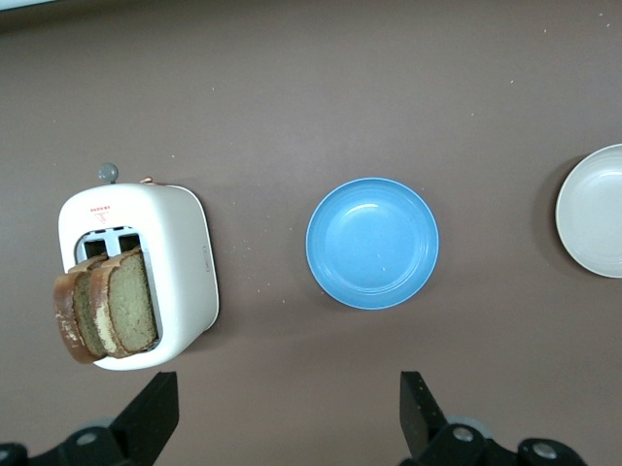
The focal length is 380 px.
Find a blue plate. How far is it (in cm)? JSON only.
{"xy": [372, 232], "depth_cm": 58.1}
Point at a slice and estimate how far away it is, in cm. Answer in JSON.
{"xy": [121, 310], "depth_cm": 39.9}
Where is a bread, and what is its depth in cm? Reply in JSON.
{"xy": [72, 306], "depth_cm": 37.4}
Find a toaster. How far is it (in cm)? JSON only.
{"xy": [111, 218], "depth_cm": 43.5}
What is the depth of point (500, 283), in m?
0.589
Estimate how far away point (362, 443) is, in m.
0.613
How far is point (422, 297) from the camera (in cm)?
59.4
